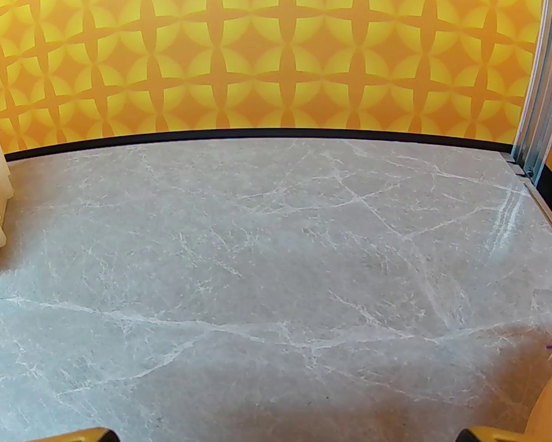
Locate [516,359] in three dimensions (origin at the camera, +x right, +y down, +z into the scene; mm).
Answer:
(153, 84, 198)

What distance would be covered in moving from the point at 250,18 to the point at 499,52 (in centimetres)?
28.9

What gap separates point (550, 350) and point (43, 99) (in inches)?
23.12

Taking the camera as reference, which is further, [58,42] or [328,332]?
[58,42]

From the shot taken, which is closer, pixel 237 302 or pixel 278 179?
pixel 237 302

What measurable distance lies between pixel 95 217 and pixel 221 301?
0.155 meters

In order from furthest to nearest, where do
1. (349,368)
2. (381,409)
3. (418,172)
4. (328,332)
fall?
(418,172) > (328,332) > (349,368) > (381,409)

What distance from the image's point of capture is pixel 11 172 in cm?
40.3

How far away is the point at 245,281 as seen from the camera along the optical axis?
256 millimetres

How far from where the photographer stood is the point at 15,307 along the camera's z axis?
236 mm

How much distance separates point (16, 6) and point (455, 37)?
52.9 centimetres

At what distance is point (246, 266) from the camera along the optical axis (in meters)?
0.267

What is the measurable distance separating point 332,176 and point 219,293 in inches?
6.45

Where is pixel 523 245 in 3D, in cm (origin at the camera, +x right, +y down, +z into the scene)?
(21.2, 1.7, 28.1)

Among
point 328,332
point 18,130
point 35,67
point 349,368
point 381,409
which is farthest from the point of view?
point 18,130

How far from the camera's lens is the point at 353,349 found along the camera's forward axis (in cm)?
21.3

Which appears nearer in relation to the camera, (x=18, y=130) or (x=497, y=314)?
(x=497, y=314)

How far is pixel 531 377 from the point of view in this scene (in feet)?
0.611

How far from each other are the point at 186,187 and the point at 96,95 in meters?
0.201

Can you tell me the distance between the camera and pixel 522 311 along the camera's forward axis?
22.8 centimetres

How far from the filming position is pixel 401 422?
175 mm

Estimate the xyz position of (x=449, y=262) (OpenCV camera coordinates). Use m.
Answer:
(0.128, 0.029, 0.267)

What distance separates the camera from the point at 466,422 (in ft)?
0.560
